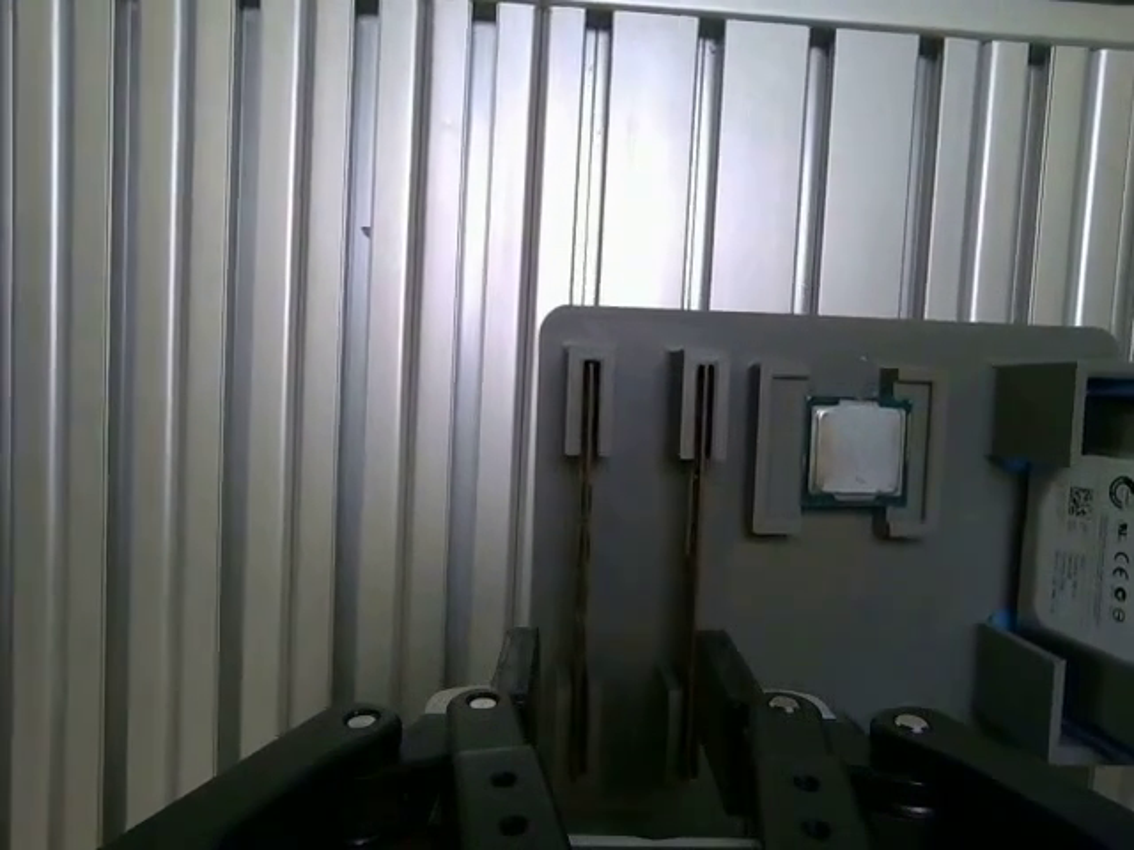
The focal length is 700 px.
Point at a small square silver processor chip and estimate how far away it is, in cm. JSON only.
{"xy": [856, 464], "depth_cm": 23.2}
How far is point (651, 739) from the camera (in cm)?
24.6
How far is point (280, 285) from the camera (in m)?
0.241
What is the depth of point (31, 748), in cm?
24.7
